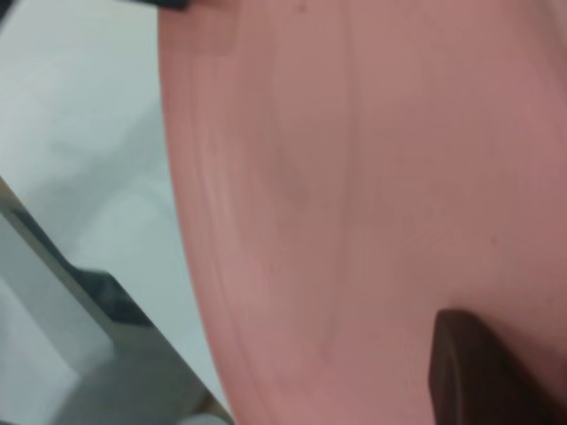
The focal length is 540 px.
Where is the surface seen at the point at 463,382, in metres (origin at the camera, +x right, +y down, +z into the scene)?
(0.032, 0.029, 0.095)

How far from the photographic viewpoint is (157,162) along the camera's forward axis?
0.498 meters

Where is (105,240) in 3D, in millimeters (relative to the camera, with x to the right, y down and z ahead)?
(-161, 22, 505)

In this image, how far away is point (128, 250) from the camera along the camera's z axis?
485mm

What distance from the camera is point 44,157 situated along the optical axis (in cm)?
59.3

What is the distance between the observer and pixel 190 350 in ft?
1.370

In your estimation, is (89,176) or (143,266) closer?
(143,266)

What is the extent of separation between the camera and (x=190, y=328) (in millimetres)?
424

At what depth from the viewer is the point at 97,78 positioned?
58.4cm

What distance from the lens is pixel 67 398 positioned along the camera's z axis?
1019 millimetres

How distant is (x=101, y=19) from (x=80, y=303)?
2.484 feet

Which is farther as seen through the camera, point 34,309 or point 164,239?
point 34,309

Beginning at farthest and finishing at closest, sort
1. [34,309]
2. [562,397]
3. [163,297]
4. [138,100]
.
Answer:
[34,309] → [138,100] → [163,297] → [562,397]

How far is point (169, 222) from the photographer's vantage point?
0.468 m

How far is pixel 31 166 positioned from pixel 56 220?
3.65 inches

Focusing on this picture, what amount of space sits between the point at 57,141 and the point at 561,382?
22.74 inches

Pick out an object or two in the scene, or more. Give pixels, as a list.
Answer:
- pink plate (372, 195)

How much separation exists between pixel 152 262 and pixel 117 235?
0.185 feet
